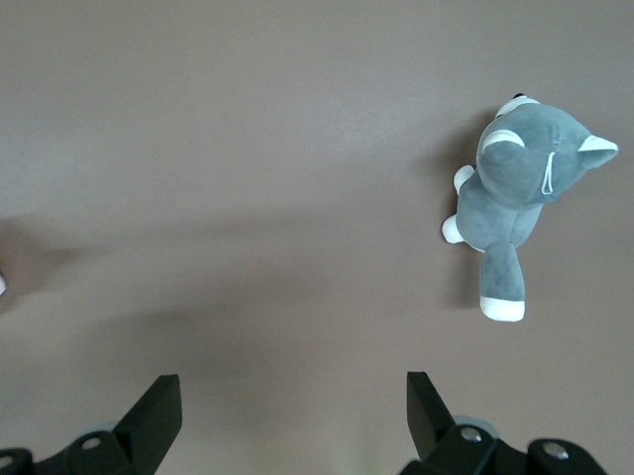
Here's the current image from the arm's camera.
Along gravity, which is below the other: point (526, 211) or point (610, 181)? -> point (610, 181)
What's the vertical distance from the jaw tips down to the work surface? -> 40.7 centimeters
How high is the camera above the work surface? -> 55.6 centimeters
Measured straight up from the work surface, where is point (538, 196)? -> 13.1 centimeters
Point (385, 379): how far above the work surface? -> 0.0 centimeters
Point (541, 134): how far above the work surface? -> 14.8 centimeters
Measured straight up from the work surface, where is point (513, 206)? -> 10.7 centimeters
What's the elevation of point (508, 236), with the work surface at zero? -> 8.9 centimeters
